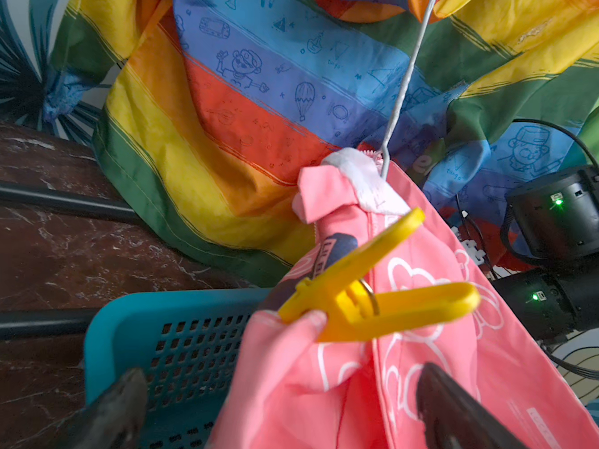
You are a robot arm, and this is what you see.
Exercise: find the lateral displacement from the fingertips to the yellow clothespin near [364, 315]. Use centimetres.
Right 3.3 centimetres.
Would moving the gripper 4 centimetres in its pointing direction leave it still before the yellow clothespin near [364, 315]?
Nope.
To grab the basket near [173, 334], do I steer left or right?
Left.
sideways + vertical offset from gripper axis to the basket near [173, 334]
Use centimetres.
Left 7.8 centimetres / down 8.7 centimetres.
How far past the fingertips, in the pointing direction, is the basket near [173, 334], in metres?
0.092 metres.
